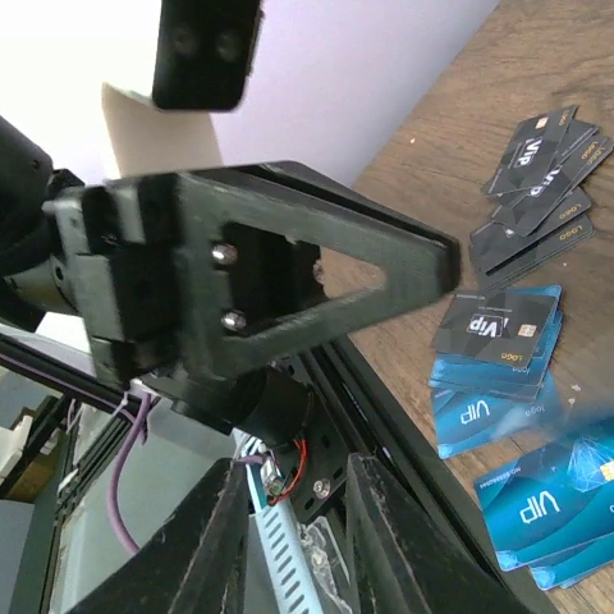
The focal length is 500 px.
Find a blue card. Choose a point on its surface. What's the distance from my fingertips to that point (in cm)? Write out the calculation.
Where the fingertips would meet: pixel (296, 487), depth ≈ 9.5 cm
Blue card: pixel (471, 421), depth ≈ 33.2 cm
Ahead = object depth - fingertip depth = 33.2 - 9.5 = 23.7 cm
Right of the fingertips ≈ 12.1 cm
Down from the fingertips ≈ 4.2 cm
Straight-line distance = √(ahead² + right² + down²) = √(23.7² + 12.1² + 4.2²) = 26.9 cm
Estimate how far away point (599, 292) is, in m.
0.308
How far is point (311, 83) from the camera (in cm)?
64.0
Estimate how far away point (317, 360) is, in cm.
49.6
